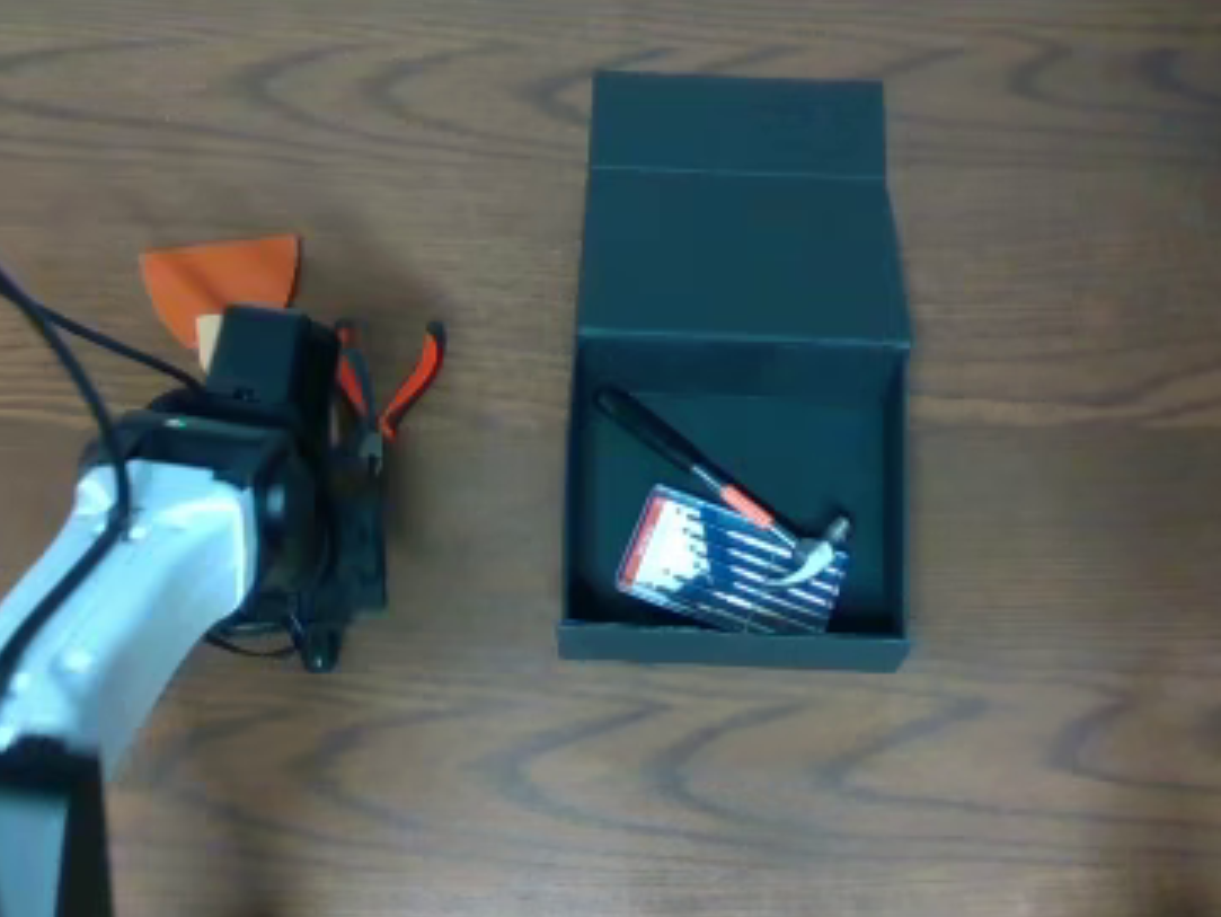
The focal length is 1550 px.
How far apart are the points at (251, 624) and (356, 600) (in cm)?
5.6
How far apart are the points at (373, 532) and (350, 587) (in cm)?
3.1
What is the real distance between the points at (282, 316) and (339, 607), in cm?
16.8
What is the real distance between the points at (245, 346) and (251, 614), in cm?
16.2
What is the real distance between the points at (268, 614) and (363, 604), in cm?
4.9
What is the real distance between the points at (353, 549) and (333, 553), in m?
0.020
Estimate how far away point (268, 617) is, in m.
0.800
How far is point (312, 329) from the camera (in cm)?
72.6
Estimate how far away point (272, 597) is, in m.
0.756
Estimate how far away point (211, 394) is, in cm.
69.7
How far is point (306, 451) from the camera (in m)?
0.740
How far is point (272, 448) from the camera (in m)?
0.636
